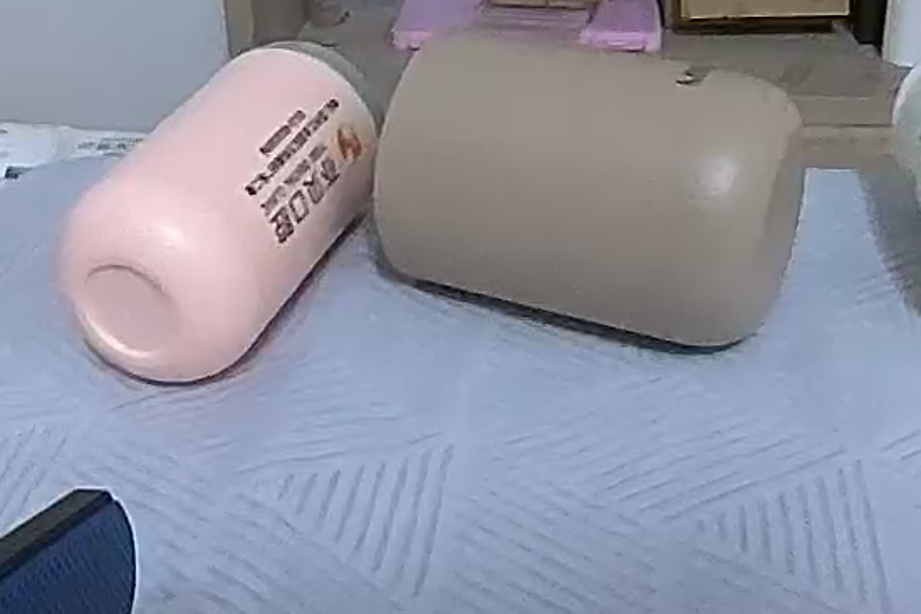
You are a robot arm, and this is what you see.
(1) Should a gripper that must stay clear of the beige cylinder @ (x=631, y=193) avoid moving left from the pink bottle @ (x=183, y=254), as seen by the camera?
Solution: no
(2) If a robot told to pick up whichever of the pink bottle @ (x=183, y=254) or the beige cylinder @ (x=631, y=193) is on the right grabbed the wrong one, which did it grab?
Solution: the pink bottle
